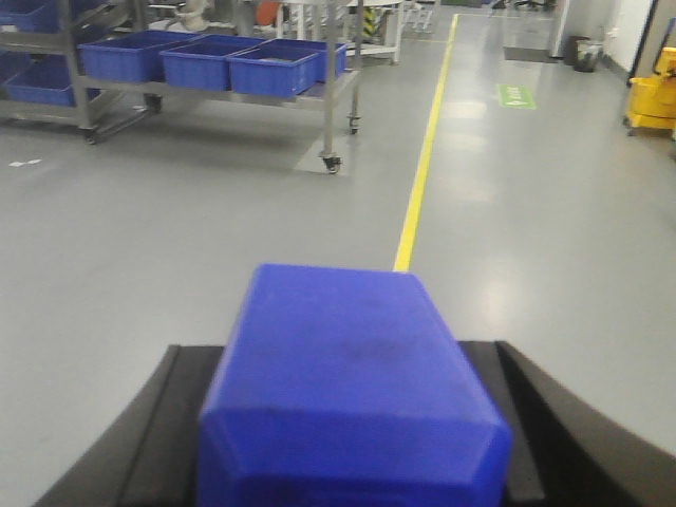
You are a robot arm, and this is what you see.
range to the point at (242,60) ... 2.49m
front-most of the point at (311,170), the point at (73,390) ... the point at (73,390)
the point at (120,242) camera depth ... 2.05m
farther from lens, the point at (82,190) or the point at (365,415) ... the point at (82,190)
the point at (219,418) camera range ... 0.07m
